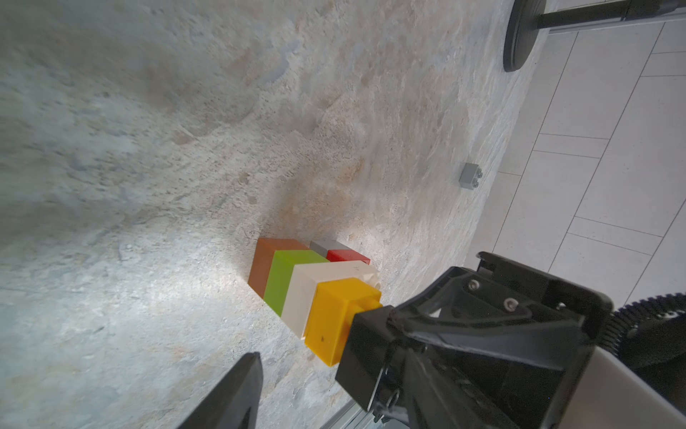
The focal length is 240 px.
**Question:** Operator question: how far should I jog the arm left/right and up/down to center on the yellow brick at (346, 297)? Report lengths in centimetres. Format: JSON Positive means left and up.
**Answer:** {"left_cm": -0.6, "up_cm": 1.2}

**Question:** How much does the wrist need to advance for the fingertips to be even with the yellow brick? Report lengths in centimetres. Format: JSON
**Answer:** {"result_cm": 2.1}

